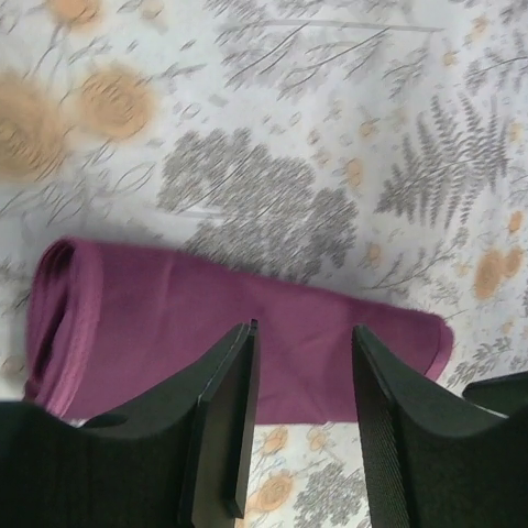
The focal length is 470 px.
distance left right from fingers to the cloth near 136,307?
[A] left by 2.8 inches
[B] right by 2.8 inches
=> A
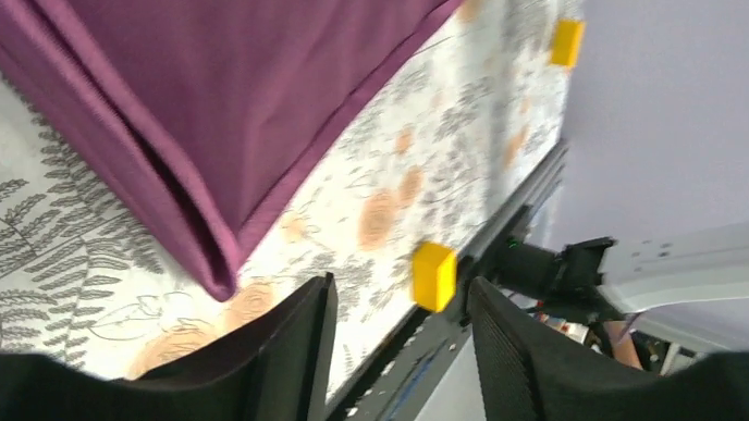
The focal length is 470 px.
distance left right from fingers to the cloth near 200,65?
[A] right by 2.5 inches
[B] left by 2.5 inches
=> B
